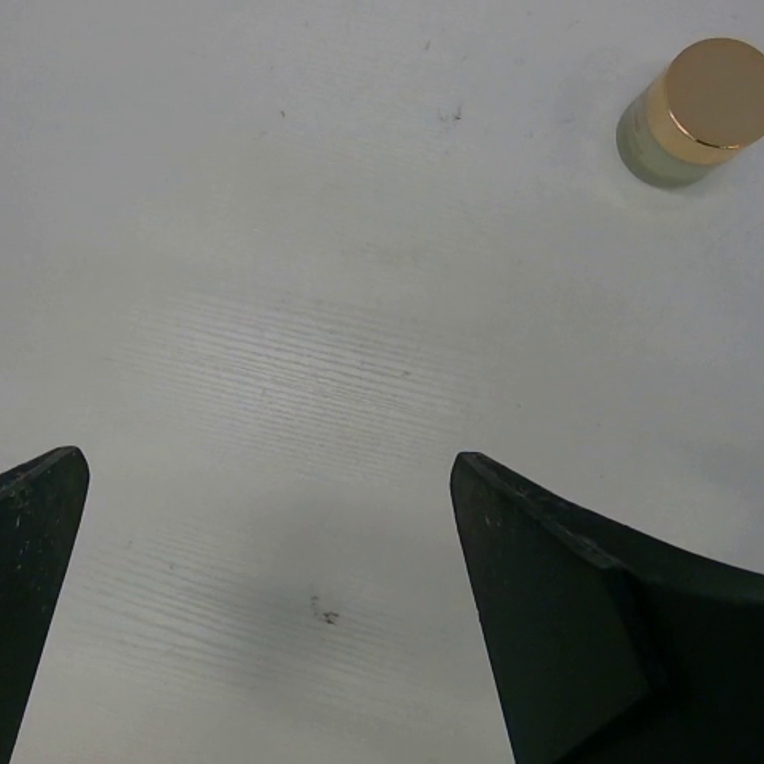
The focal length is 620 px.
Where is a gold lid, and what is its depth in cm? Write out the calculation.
Pixel: (717, 99)
Edges: (681, 53), (744, 147)
Span in the image = sqrt((744 - 681)^2 + (147 - 53)^2) = 113 px
True span ≈ 5.3 cm
Distance = focal length * true span / span in the image = 620 * 5.3 / 113 = 29.1 cm
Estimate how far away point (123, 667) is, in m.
0.310
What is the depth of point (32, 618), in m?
0.121
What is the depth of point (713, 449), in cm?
31.5
